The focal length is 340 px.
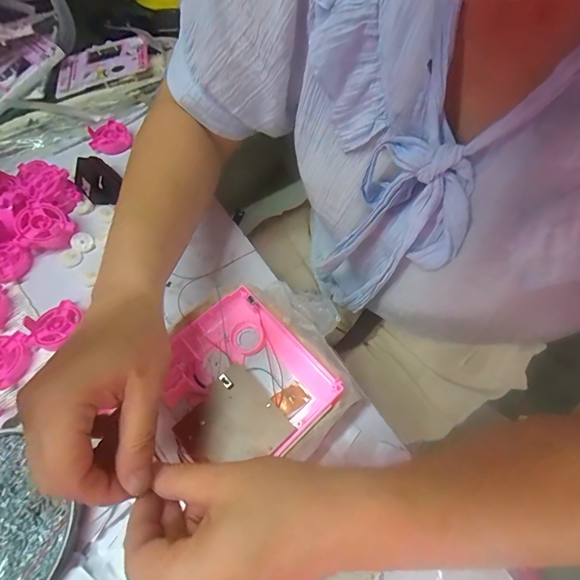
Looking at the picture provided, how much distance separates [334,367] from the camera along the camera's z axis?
283 mm

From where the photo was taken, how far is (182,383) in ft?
0.940

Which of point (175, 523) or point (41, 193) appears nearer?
point (175, 523)

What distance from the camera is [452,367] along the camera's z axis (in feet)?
1.209

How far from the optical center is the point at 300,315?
311 millimetres

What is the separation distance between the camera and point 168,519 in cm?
20.3

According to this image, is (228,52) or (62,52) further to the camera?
(62,52)

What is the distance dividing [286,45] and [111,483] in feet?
0.984

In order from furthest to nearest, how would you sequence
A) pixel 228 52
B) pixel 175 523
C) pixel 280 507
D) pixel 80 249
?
pixel 80 249, pixel 228 52, pixel 175 523, pixel 280 507

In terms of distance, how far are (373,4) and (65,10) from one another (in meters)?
0.600

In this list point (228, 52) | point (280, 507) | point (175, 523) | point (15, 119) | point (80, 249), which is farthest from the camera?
point (15, 119)

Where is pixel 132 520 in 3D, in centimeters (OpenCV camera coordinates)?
(-8.9, 13.1, 19.2)

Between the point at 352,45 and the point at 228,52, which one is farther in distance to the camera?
the point at 228,52

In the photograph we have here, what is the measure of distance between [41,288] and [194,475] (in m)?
0.292

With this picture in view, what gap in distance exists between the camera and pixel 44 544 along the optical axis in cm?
26.1

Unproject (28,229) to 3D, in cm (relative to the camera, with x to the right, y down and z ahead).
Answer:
(-28.8, -6.6, 37.3)

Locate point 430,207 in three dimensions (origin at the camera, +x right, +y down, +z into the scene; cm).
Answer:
(8.9, -5.2, 21.5)

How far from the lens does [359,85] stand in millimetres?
225

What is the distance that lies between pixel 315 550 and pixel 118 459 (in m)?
0.115

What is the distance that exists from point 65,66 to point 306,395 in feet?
2.054

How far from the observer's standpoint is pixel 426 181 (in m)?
0.206

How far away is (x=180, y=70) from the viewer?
0.954ft

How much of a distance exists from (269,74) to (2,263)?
351 mm
